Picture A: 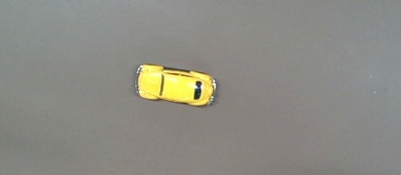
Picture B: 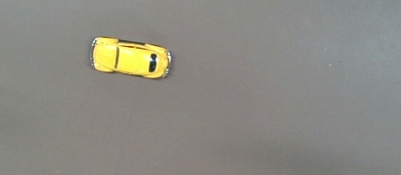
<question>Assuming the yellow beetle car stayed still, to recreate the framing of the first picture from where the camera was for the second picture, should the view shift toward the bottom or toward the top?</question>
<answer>toward the top</answer>
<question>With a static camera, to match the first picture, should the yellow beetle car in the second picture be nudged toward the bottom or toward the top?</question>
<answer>toward the bottom</answer>
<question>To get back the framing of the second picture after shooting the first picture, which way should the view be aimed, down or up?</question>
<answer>down</answer>
